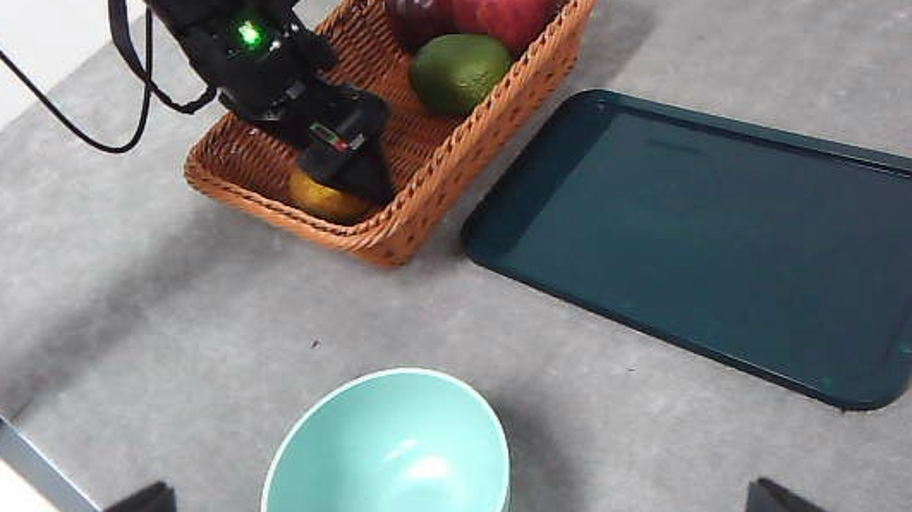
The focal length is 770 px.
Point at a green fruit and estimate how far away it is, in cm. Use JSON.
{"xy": [456, 71], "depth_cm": 51.5}
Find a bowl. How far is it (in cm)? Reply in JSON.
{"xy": [383, 511], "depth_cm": 39.8}
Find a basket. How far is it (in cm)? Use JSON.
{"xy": [237, 165], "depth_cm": 55.2}
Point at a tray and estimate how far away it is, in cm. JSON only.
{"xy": [796, 260], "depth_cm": 42.3}
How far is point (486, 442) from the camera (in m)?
0.378
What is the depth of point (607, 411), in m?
0.405
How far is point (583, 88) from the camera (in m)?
0.557
